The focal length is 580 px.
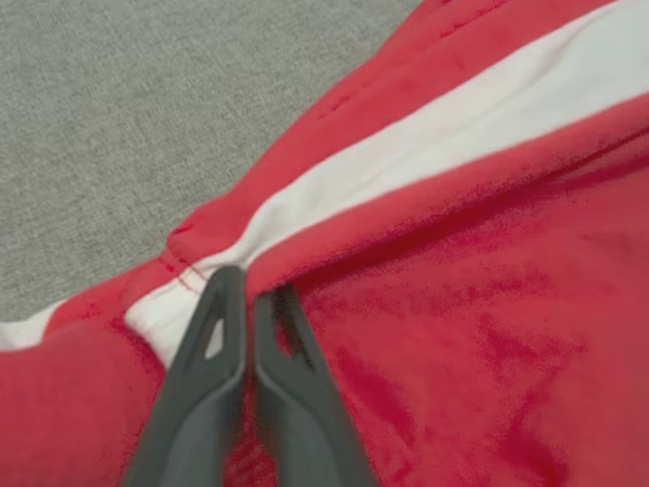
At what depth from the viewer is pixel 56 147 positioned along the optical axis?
0.156 m

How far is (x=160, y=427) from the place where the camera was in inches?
2.77

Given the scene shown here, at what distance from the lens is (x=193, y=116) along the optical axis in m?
0.168

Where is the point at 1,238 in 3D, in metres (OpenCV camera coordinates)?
(-0.084, -0.001, 0.139)

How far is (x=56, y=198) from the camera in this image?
0.147 m

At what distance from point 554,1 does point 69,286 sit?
0.153 m

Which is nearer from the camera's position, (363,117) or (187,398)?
(187,398)

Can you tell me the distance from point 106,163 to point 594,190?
0.437ft

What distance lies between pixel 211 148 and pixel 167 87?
2.8cm

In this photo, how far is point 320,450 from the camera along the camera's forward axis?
0.070m

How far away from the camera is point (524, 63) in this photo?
159mm

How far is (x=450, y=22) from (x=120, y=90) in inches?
3.90

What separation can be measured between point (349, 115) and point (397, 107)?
0.040 feet

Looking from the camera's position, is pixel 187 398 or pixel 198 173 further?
pixel 198 173

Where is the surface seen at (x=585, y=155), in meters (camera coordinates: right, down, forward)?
(0.064, -0.022, 0.155)

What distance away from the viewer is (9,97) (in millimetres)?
164

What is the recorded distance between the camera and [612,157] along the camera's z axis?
0.165 metres

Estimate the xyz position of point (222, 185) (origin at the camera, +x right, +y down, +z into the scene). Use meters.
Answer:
(-0.028, -0.016, 0.157)

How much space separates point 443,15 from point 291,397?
136 mm

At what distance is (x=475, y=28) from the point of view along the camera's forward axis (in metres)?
0.166
